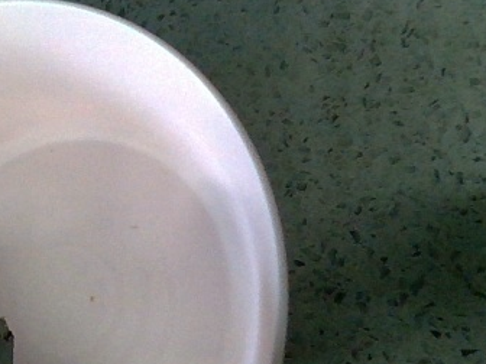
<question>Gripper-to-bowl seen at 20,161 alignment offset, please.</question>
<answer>Slide 0.057 m left and 0.003 m up.</answer>
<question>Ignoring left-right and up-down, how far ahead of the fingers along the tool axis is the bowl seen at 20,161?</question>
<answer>0.065 m forward.</answer>
